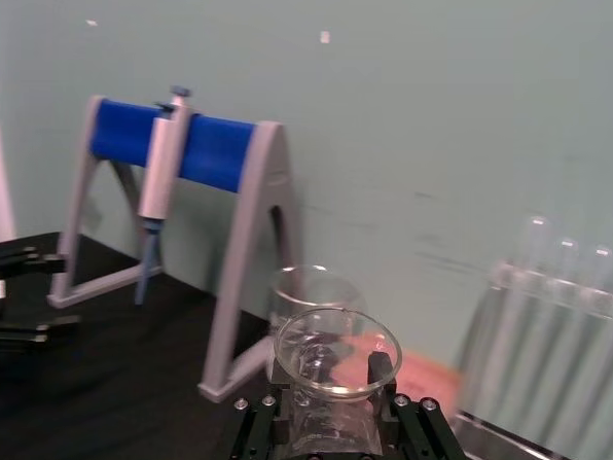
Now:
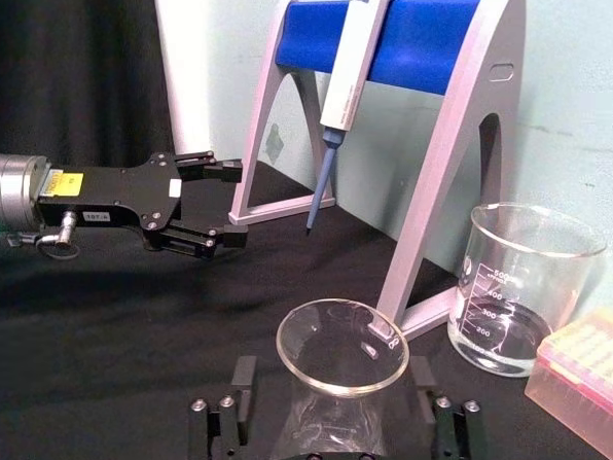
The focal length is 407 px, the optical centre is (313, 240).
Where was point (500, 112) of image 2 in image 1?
[280, 204]
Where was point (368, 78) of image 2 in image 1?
[180, 176]
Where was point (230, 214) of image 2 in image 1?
[55, 296]
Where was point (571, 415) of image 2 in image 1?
hidden
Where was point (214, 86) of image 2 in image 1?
[14, 156]
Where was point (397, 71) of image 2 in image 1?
[202, 172]
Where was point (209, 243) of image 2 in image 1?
[38, 338]
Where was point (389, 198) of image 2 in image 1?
[211, 262]
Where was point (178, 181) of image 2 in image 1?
out of view
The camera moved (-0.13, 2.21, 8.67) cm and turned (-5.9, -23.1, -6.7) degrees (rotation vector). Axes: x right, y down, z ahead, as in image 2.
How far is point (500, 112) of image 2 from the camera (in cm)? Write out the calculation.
In image 1: (280, 204)
Lens distortion: small
Without the rotation = (280, 204) rotated by (5.9, 23.1, 6.7) degrees = (457, 164)
Disparity in y = 164 − 112 = 52 px
Pixels from centre = 164 − 240 = -76 px
Depth = (focal length × move down − pixels from centre × move ahead) / disparity = (407 × 2.21 − (-76) × 8.67) / 52 = (899.47 − (-658.92)) / 52 = 1558.39 / 52 = 30.0 cm
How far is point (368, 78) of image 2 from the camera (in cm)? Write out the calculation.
In image 1: (180, 176)
Lens distortion: small
Without the rotation = (180, 176) rotated by (5.9, 23.1, 6.7) degrees = (358, 130)
Disparity in y = 130 − 78 = 52 px
Pixels from centre = 130 − 240 = -110 px
Depth = (focal length × move down − pixels from centre × move ahead) / disparity = (407 × 2.21 − (-110) × 8.67) / 52 = (899.47 − (-953.7)) / 52 = 1853.17 / 52 = 35.6 cm
